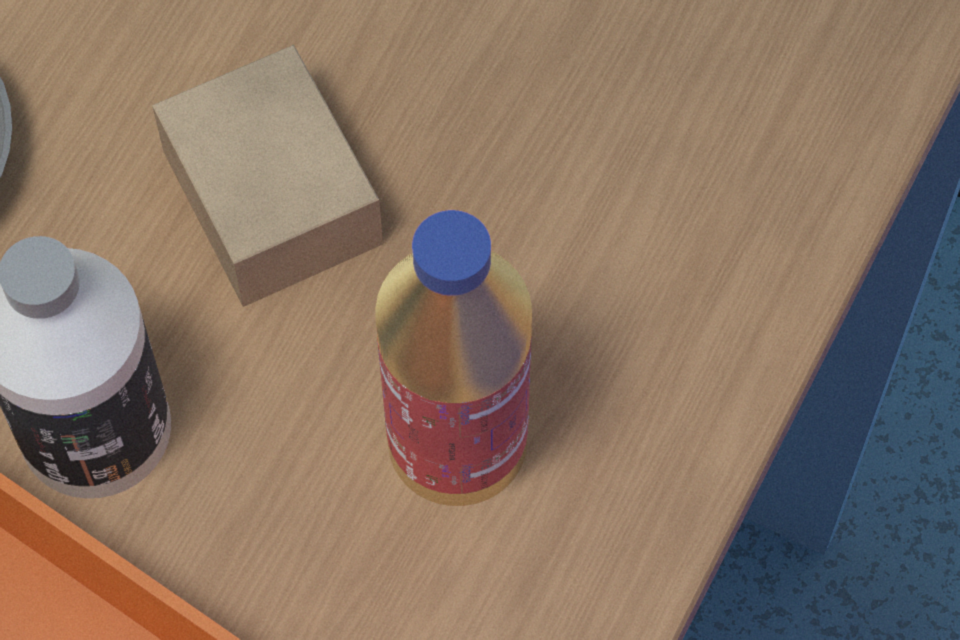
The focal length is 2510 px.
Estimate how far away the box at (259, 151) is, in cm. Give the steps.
Actual span ≈ 10.1 cm
Endpoints: (221, 75), (319, 272)
Span in pixels = √((319 - 221)² + (272 - 75)²) = 220 px
Depth = focal length · actual span / span in pixels = 2510 · 10.1 / 220 = 115.2 cm
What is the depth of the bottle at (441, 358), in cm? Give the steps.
Actual span ≈ 6.1 cm
Endpoints: (379, 358), (530, 358)
Span in pixels = 530 - 379 = 151 px
Depth = focal length · actual span / span in pixels = 2510 · 6.1 / 151 = 101.4 cm
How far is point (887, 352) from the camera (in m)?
1.61
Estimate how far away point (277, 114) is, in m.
1.15
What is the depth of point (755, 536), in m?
1.96
